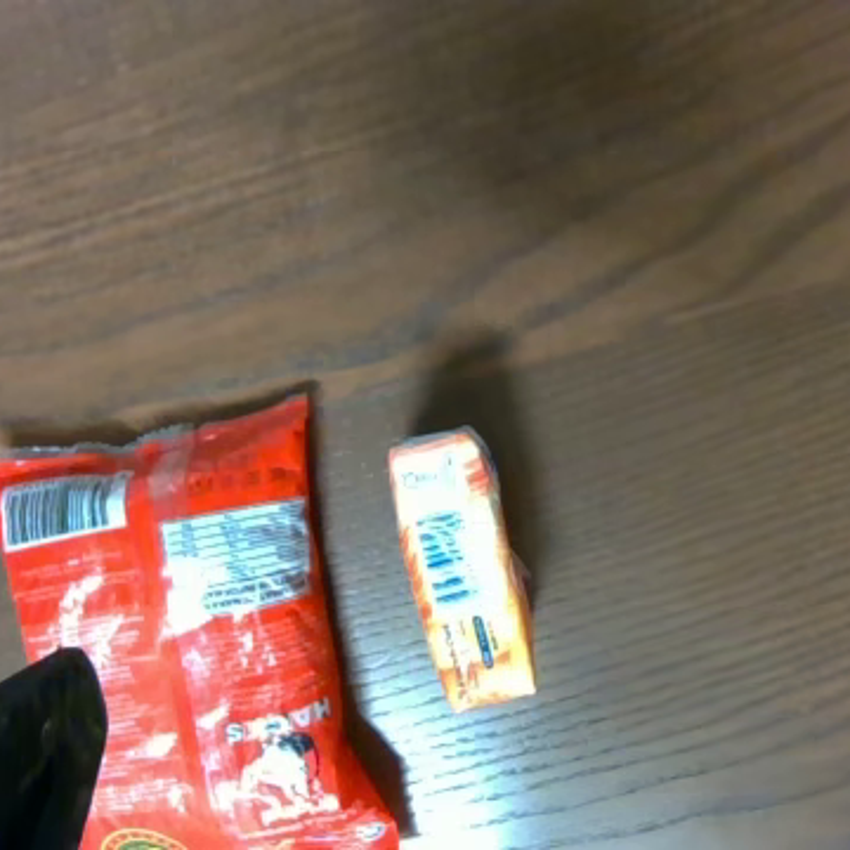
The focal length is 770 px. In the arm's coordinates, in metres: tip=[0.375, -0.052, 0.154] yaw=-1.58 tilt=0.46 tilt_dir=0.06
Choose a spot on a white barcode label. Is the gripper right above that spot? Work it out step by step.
White barcode label: pixel (57, 508)
Spot straight below the gripper: (484, 563)
Gap right in the image ≈ -0.131 m
Gap up in the image ≈ 0.012 m
Image right, in the arm's axes = (cos(yaw), sin(yaw)) = (cos(-1.58), sin(-1.58)) = (-0.009, -1.000)
Image up, in the arm's axes = (-sin(yaw), cos(yaw)) = (1.000, -0.009)
Move = gap right × image right + gap up × image up = -0.131 × (-0.009, -1.000) + 0.012 × (1.000, -0.009) = (0.013, 0.131) m
New position = tip + move = (0.375, -0.052) + (0.013, 0.131) = (0.388, 0.079) m
Distance to move = √(0.013² + 0.131²) = 0.132 m
Lined up (within 0.02 m)? 0.132 ≥ 0.02, so no
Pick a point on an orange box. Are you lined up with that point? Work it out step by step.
Orange box: pixel (456, 551)
Spot straight below the gripper: (484, 563)
Gap right in the image ≈ -0.007 m
Gap up in the image ≈ 0.004 m
Image right, in the arm's axes = (cos(yaw), sin(yaw)) = (cos(-1.58), sin(-1.58)) = (-0.009, -1.000)
Image up, in the arm's axes = (-sin(yaw), cos(yaw)) = (1.000, -0.009)
Move = gap right × image right + gap up × image up = -0.007 × (-0.009, -1.000) + 0.004 × (1.000, -0.009) = (0.004, 0.007) m
New position = tip + move = (0.375, -0.052) + (0.004, 0.007) = (0.379, -0.045) m
Distance to move = √(0.004² + 0.007²) = 0.008 m
Lined up (within 0.02 m)? 0.008 < 0.02, so yes
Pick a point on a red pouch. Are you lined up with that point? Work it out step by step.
Red pouch: pixel (152, 532)
Spot straight below the gripper: (484, 563)
Gap right in the image ≈ -0.100 m
Gap up in the image ≈ 0.005 m
Image right, in the arm's axes = (cos(yaw), sin(yaw)) = (cos(-1.58), sin(-1.58)) = (-0.009, -1.000)
Image up, in the arm's axes = (-sin(yaw), cos(yaw)) = (1.000, -0.009)
Move = gap right × image right + gap up × image up = -0.100 × (-0.009, -1.000) + 0.005 × (1.000, -0.009) = (0.006, 0.100) m
New position = tip + move = (0.375, -0.052) + (0.006, 0.100) = (0.381, 0.048) m
Distance to move = √(0.006² + 0.100²) = 0.100 m
Lined up (within 0.02 m)? 0.100 ≥ 0.02, so no
